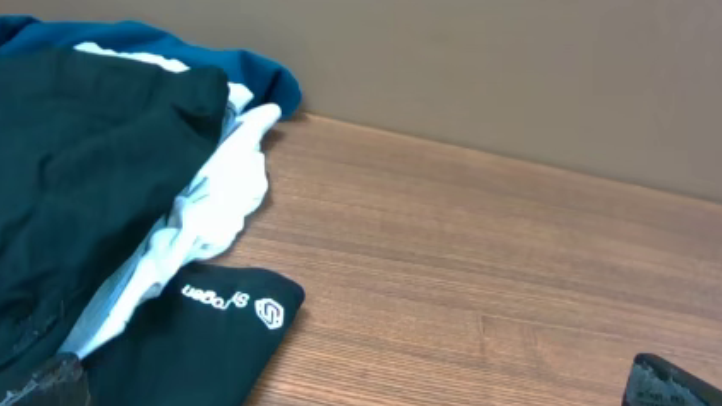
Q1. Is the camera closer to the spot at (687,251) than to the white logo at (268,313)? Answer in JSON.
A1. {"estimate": false}

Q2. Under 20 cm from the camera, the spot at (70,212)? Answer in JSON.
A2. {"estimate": false}

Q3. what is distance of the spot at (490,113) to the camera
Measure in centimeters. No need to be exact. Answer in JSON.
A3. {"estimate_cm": 60}

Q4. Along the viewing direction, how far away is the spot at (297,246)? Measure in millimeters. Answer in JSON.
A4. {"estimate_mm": 410}

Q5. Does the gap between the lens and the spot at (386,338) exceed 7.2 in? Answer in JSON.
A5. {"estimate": true}

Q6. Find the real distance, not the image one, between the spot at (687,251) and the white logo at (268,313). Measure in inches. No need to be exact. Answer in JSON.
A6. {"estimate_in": 16}

